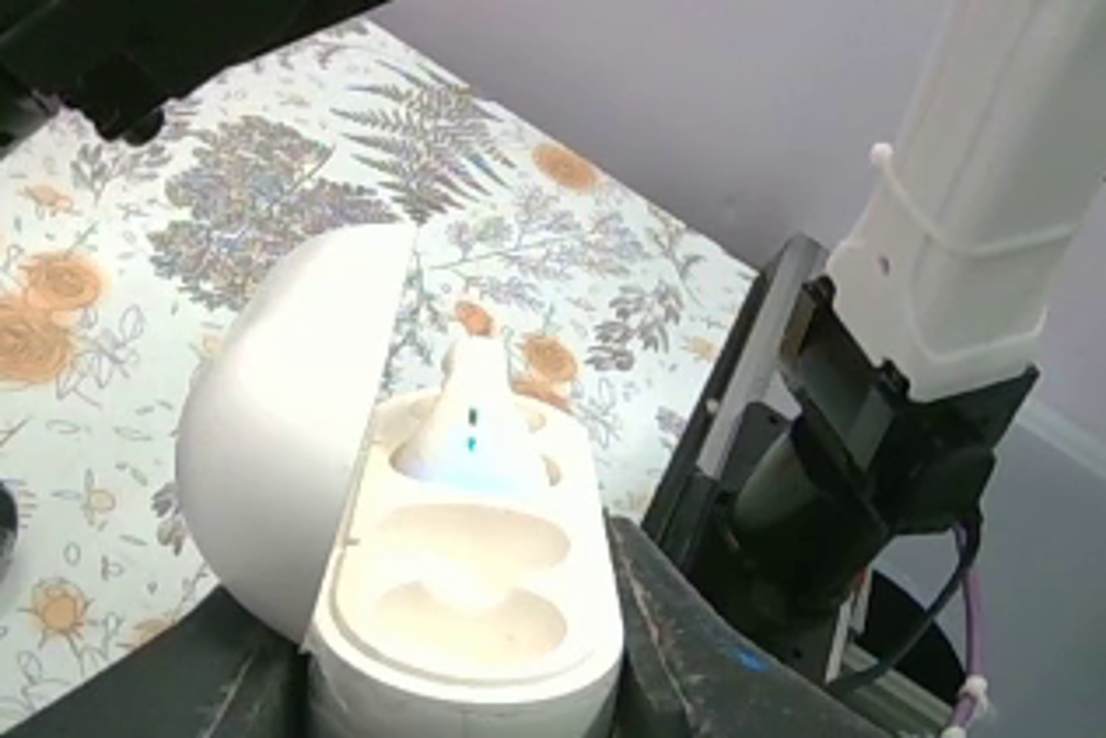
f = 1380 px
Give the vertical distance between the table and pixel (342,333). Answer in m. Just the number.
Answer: 0.292
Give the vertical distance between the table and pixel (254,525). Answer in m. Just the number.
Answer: 0.283
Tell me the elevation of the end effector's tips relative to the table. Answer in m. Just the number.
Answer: 0.252
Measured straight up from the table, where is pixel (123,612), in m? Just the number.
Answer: 0.000
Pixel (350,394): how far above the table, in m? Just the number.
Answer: 0.291
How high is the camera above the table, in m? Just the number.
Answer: 0.354
